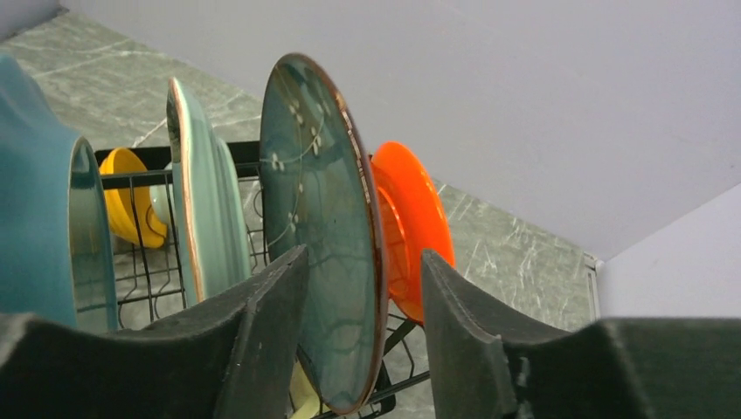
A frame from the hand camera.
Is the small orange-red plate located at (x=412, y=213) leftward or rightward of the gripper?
right

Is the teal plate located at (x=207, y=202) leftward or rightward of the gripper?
left

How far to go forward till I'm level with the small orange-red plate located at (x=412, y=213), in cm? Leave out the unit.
7.6

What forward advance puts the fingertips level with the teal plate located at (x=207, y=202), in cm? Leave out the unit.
0.9

